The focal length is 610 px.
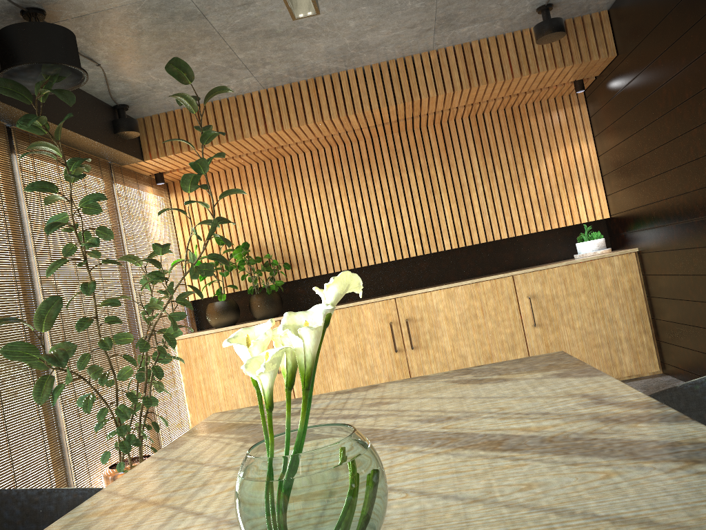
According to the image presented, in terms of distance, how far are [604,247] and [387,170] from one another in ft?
8.16

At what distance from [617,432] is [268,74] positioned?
480 centimetres

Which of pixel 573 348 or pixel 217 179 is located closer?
pixel 573 348

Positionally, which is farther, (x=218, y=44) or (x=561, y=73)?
(x=561, y=73)

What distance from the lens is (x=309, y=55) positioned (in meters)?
5.35

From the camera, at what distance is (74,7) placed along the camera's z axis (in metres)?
3.84

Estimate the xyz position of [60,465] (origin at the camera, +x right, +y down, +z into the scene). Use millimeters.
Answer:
(-2041, 1397, 4265)

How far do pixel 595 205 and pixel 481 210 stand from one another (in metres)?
1.23

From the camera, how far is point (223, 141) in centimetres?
601

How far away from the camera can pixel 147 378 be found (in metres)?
5.11

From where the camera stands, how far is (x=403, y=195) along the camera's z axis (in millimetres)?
6952

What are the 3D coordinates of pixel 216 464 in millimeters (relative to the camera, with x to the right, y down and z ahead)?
(-473, 688, 2114)

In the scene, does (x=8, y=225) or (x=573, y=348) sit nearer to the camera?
(x=8, y=225)

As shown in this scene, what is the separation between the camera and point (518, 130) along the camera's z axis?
6.83 metres

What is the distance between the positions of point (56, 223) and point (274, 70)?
2.48m

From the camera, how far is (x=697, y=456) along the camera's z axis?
1.34 meters

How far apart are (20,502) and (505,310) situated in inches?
188

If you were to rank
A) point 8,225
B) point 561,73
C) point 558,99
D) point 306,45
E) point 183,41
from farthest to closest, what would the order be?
1. point 558,99
2. point 561,73
3. point 306,45
4. point 183,41
5. point 8,225

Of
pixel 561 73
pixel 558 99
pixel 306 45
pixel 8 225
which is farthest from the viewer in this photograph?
pixel 558 99

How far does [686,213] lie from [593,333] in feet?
5.49

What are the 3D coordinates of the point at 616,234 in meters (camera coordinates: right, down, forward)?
(2.86, -0.33, 6.63)

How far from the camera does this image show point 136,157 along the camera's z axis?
5943 millimetres

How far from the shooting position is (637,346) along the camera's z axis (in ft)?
20.0
